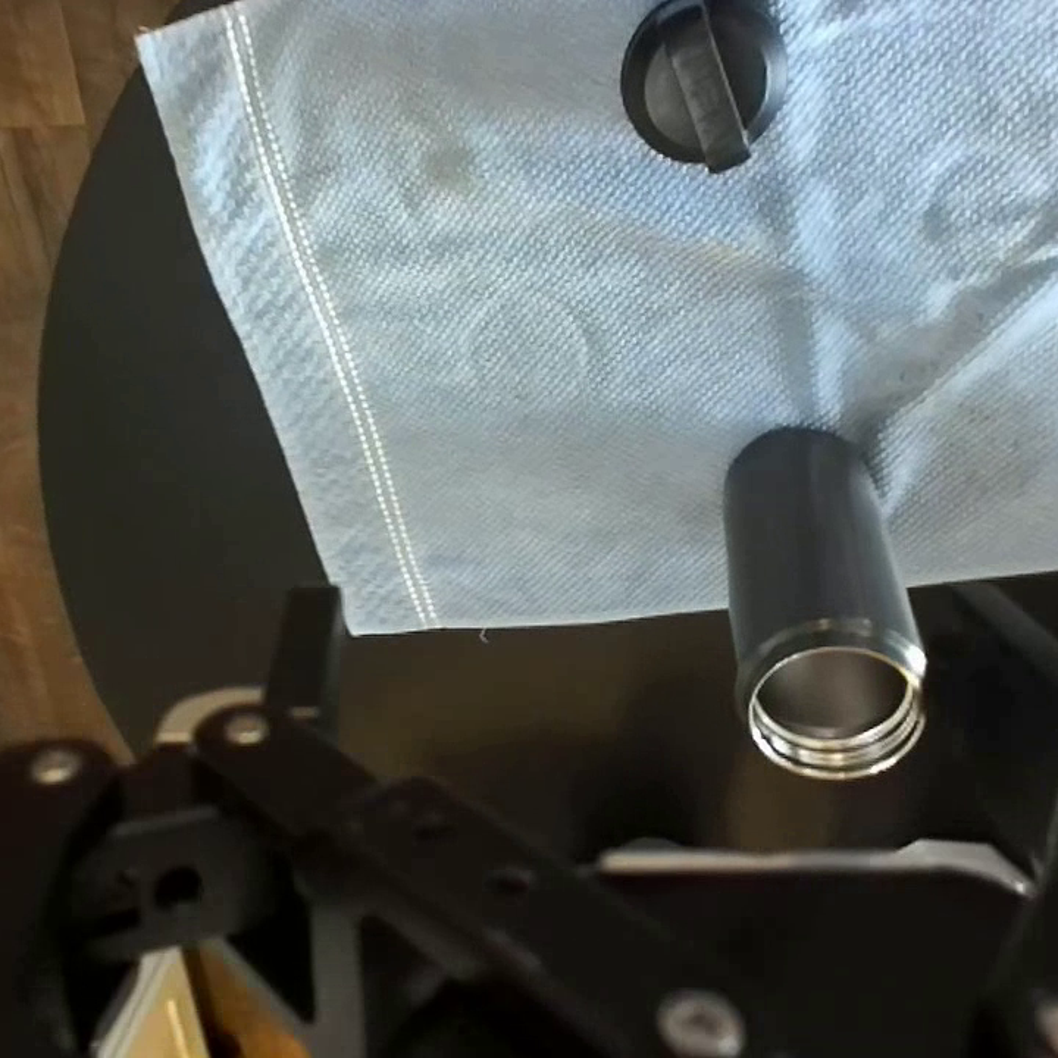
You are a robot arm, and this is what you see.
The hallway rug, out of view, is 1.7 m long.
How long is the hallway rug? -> 1.7 m
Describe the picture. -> A black gripper is in front of a round dark table with a light cloth, an open dark bottle and a black lid on it, above a wooden floor.
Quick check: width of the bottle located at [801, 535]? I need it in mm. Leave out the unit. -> 81
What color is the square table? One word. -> Black, but it's round.
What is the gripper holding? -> Nothing visible
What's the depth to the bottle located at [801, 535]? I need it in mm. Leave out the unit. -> 537
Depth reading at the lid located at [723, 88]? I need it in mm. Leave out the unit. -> 471
